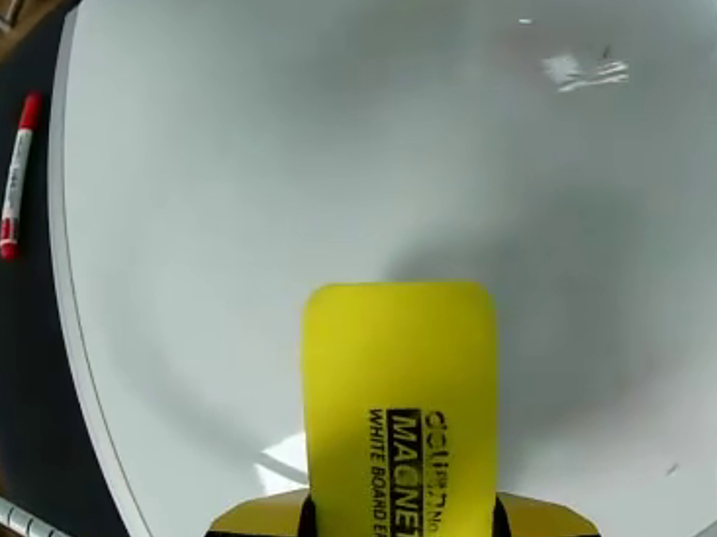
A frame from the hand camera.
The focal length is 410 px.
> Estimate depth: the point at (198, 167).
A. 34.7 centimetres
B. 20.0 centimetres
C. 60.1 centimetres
B
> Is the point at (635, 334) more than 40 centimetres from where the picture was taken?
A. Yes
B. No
B
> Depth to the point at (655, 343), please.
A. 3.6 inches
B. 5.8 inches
B
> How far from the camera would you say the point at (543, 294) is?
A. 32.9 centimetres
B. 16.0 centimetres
B
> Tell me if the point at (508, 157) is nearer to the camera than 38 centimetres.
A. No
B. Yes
B
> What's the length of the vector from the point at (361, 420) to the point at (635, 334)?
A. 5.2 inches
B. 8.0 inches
A
